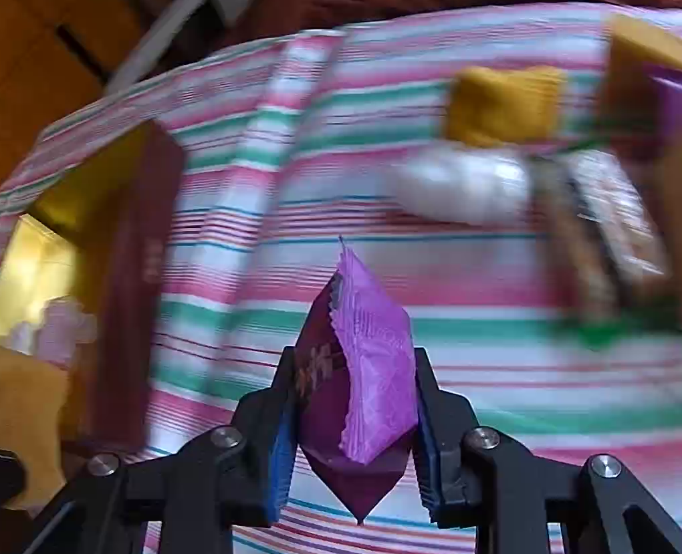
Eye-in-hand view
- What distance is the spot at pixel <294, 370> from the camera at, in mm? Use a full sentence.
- Measured from the camera, the spot at pixel <294, 370> is 105 mm away.
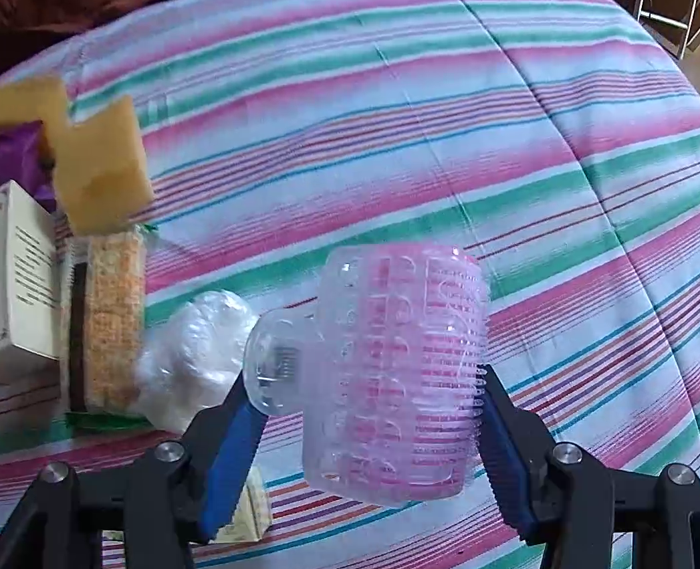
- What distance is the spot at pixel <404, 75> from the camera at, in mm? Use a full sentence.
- Measured from the camera, the spot at pixel <404, 75> is 264 mm away.
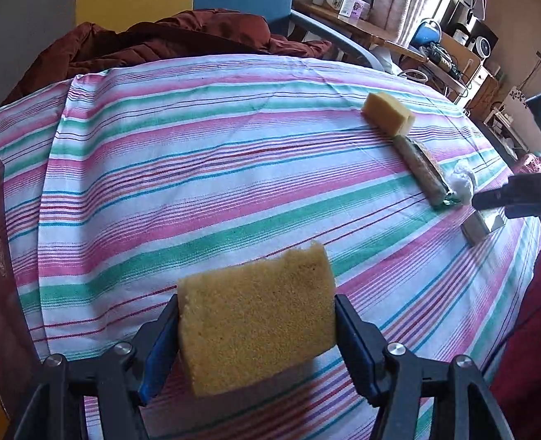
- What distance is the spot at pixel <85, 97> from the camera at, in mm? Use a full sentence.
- Measured from the camera, the spot at pixel <85, 97> is 224 mm away.
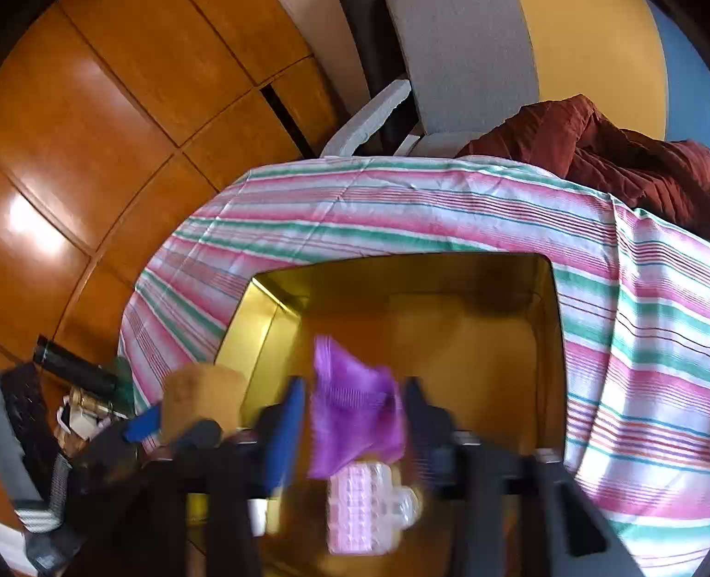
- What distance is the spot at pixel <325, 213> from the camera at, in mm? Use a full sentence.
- Measured from the camera, the spot at pixel <325, 213> is 390 mm away.
